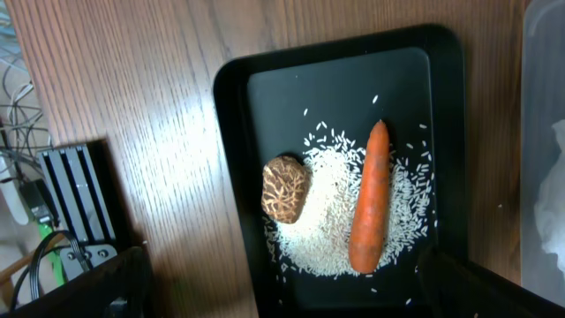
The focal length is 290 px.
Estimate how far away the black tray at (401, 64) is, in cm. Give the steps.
Physical size ≈ 18.9 cm
Edges: (236, 203), (464, 162)
Size in pixels = √((464 - 236)² + (203 - 162)²) = 232 px
Distance = focal length · physical size / size in pixels = 290 · 18.9 / 232 = 23.6 cm
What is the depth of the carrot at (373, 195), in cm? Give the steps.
Physical size ≈ 13.4 cm
Edges: (361, 272), (385, 124)
Size in pixels = √((385 - 361)² + (272 - 124)²) = 150 px
Distance = focal length · physical size / size in pixels = 290 · 13.4 / 150 = 25.9 cm
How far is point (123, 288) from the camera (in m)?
0.079
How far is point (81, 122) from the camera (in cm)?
29.6
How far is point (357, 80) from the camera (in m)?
0.244
